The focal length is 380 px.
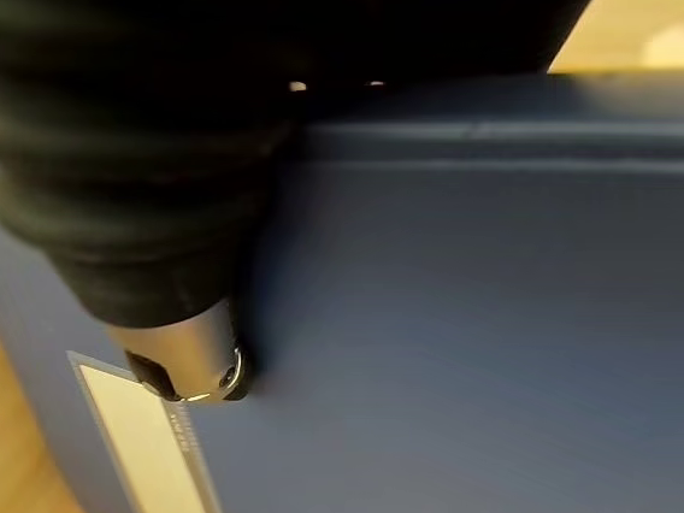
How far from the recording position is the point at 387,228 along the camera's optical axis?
68mm

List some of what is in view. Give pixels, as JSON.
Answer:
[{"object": "blue folder", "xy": [476, 326]}]

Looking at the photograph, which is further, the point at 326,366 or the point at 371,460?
the point at 371,460

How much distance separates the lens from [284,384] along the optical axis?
9.2 centimetres

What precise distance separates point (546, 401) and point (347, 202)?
0.166 ft

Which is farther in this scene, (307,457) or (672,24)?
(672,24)

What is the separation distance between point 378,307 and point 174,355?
41 mm

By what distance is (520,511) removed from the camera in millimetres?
108

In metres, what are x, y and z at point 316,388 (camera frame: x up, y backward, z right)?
(-0.032, -0.090, -0.006)

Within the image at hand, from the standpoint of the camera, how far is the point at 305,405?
3.71 inches

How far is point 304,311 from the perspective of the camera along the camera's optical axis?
0.079 metres

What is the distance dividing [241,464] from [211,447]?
0.015 meters

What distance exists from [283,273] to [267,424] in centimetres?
6.0

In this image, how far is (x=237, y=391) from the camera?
0.092 m

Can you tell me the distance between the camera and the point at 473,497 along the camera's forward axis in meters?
0.107

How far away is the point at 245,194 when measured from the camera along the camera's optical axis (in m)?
0.056

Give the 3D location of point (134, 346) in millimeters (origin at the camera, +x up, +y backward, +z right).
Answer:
(-17, -69, -39)

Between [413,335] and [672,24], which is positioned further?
[672,24]
